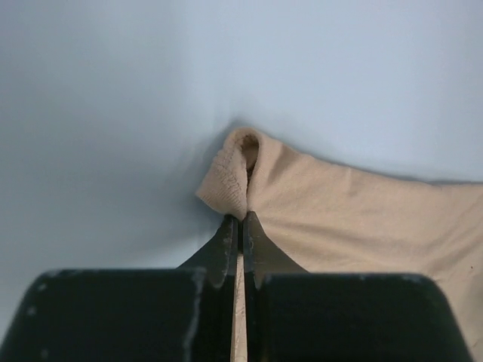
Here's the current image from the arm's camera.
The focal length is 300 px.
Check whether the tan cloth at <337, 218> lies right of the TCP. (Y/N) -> Y.
